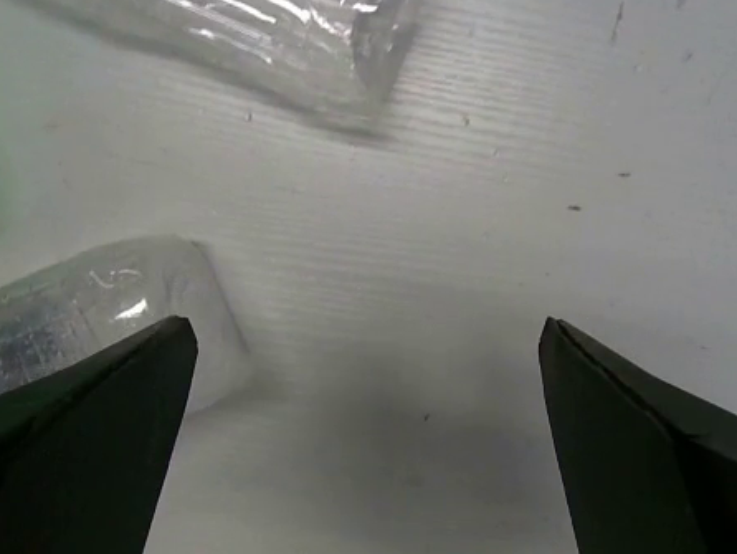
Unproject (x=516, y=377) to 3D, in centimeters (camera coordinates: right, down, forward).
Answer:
(5.7, 3.9, 24.9)

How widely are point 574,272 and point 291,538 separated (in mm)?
155

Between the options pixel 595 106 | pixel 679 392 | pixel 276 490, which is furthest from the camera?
pixel 276 490

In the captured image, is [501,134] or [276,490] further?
[276,490]

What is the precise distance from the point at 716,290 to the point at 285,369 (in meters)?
0.17

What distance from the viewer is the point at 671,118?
23.2 cm

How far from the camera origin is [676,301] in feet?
0.79

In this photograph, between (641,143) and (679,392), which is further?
(641,143)

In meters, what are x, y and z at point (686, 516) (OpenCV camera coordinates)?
(0.038, 0.029, 0.077)

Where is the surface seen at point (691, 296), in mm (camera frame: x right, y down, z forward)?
(123, 8, 240)

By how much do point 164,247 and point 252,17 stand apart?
0.09m

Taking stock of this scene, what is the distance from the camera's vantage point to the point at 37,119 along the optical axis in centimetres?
25.2

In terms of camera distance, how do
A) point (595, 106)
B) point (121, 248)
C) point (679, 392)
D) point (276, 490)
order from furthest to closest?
1. point (276, 490)
2. point (595, 106)
3. point (121, 248)
4. point (679, 392)

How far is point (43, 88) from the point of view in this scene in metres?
0.25

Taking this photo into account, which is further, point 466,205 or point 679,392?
point 466,205

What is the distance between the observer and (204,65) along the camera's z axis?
0.801 feet

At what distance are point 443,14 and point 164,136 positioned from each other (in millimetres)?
115

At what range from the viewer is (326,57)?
0.787ft

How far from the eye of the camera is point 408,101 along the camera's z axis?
24.0 cm

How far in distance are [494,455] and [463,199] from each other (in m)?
0.10

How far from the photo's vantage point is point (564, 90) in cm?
23.4

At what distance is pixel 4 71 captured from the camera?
25.1 cm

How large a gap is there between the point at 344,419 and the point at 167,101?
14.0cm
